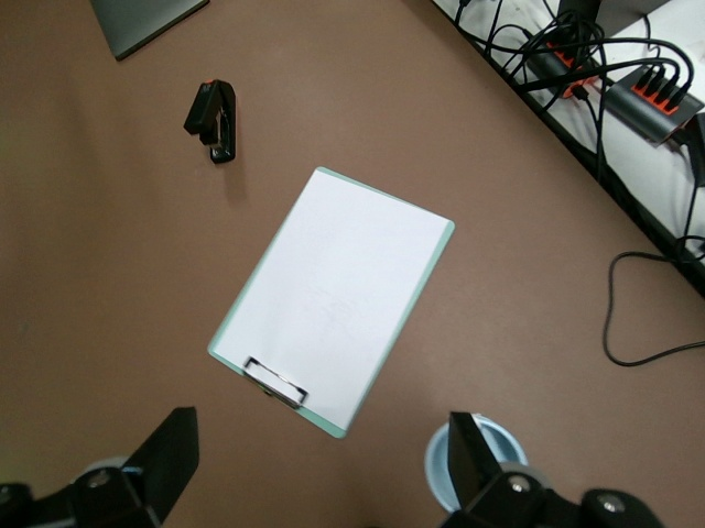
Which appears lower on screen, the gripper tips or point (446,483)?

In the photo, point (446,483) appears lower than the gripper tips.

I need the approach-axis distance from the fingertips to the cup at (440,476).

23.4 cm from the fingertips.

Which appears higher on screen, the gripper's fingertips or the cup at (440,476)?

In the picture, the gripper's fingertips appear higher than the cup at (440,476).

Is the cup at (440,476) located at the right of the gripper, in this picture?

Yes

